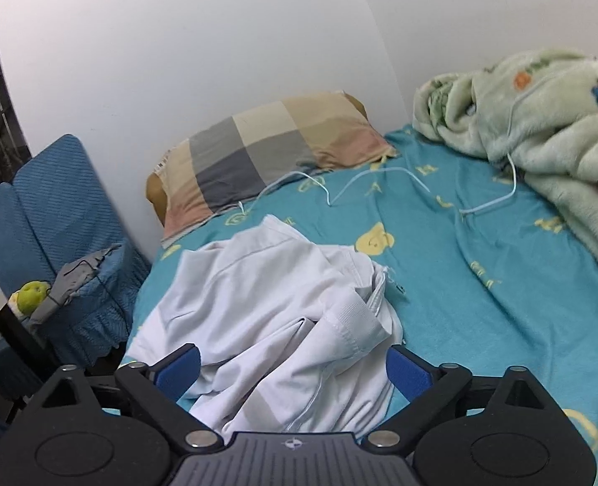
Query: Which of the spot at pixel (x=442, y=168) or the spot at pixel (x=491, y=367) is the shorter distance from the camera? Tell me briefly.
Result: The spot at pixel (x=491, y=367) is the nearer one.
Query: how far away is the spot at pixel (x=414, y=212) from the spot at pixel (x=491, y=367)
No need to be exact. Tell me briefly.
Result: I'd say 328 mm.
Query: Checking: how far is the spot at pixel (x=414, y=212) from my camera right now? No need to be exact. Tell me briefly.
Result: About 491 mm.
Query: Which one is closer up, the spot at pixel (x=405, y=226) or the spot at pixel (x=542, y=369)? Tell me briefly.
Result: Closer: the spot at pixel (x=542, y=369)
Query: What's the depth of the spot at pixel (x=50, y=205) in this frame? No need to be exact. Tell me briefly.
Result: I'd estimate 954 mm.
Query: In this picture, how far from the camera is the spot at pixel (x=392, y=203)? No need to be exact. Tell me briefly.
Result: The spot at pixel (x=392, y=203) sits about 545 mm away.
